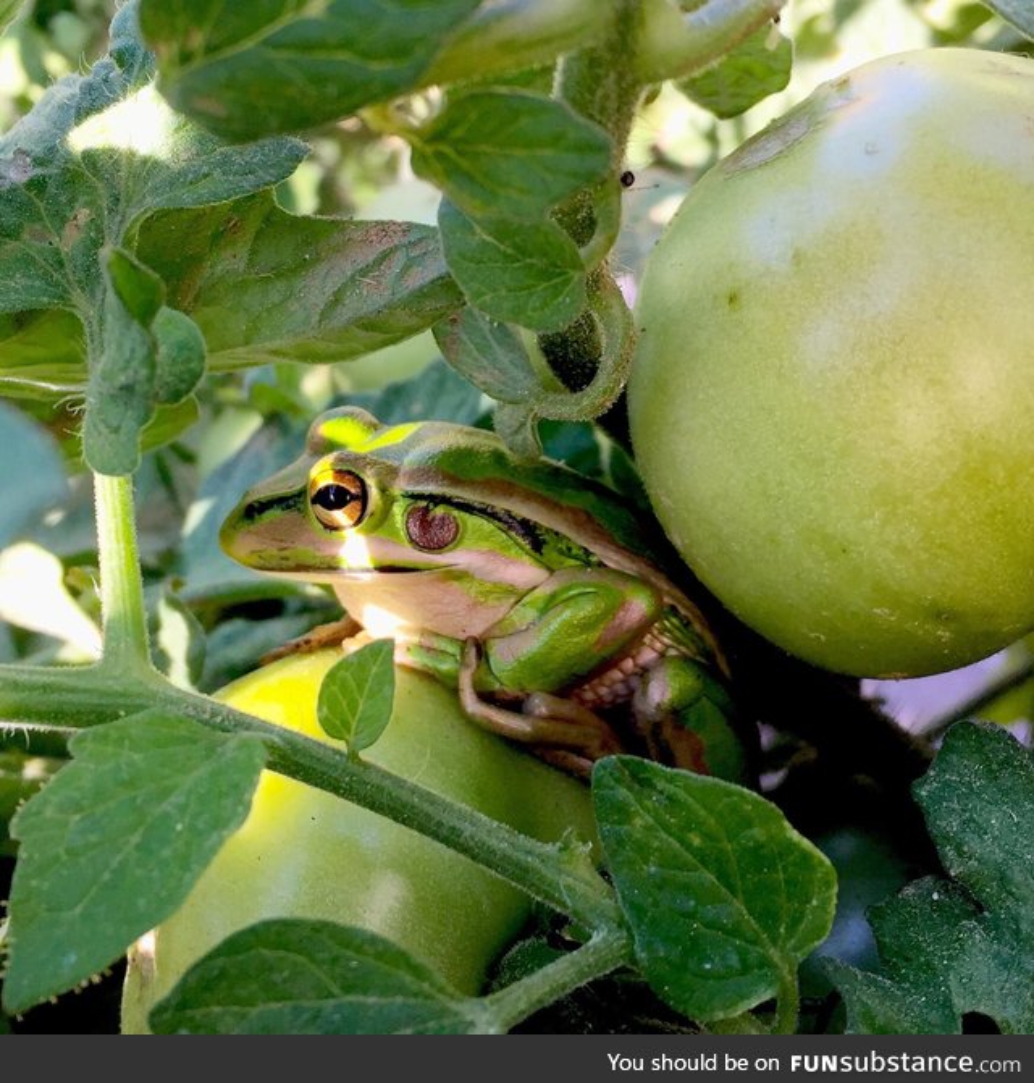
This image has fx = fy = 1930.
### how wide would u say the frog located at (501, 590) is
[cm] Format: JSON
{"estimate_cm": 3.4}

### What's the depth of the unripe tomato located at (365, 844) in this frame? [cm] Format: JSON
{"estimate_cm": 23.4}

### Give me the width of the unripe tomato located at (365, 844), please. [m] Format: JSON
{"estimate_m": 0.056}

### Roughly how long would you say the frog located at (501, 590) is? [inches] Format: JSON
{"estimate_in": 3.0}

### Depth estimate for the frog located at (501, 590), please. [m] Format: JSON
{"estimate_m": 0.273}

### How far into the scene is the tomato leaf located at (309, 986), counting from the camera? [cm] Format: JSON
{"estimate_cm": 19.4}

